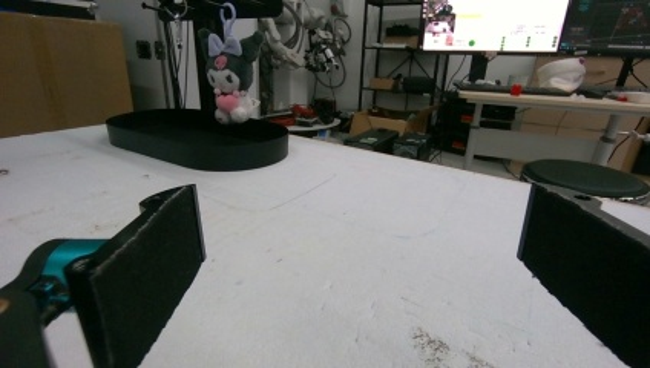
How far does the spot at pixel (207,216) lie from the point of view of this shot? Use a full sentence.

The z-distance from the camera to the spot at pixel (207,216) is 11.1 inches.

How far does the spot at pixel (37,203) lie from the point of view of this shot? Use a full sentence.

The z-distance from the camera to the spot at pixel (37,203) is 11.6 inches.

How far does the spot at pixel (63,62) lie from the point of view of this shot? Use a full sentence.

The z-distance from the camera to the spot at pixel (63,62) is 57.9 inches.

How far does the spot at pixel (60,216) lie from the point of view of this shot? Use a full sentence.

The z-distance from the camera to the spot at pixel (60,216) is 10.8 inches.

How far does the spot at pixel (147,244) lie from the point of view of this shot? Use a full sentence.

The z-distance from the camera to the spot at pixel (147,244) is 2.7 inches.

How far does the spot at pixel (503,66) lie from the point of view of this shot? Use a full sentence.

The z-distance from the camera to the spot at pixel (503,66) is 106.1 inches.

